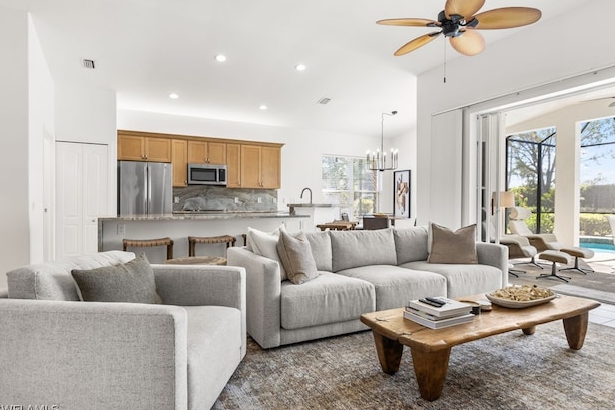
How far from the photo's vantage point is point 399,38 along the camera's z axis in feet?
14.3

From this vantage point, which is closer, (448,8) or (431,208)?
(448,8)

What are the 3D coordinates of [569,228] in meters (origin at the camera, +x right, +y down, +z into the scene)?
(5.42, 0.48, 7.37)

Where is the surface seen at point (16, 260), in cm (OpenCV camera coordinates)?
(-282, 53, 350)

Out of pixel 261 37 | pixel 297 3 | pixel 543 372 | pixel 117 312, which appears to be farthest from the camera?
pixel 261 37

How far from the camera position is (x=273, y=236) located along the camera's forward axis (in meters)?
3.06

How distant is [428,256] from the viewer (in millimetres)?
3788

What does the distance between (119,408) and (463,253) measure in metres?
3.17

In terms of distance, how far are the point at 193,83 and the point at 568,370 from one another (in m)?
5.68

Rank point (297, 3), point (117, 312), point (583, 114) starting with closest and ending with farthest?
point (117, 312) < point (297, 3) < point (583, 114)

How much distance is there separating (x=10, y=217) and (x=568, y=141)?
920cm

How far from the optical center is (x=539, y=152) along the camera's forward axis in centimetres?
819

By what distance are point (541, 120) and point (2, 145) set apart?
915 centimetres

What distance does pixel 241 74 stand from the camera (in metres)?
5.46

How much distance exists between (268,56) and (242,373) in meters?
4.14

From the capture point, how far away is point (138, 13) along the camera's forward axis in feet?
12.8

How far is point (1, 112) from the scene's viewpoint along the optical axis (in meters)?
3.45

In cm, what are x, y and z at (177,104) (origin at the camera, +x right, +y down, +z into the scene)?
(-234, -181, 653)

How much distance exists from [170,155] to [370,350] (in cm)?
550

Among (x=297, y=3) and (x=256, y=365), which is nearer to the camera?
(x=256, y=365)

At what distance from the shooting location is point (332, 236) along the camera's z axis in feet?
11.1

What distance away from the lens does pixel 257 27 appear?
417cm
